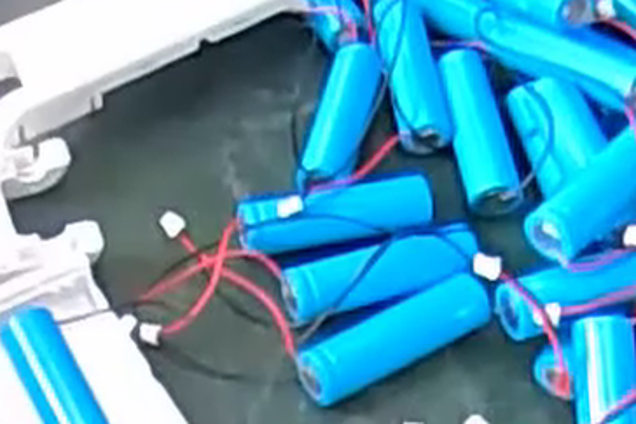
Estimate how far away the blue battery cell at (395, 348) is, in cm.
33.3
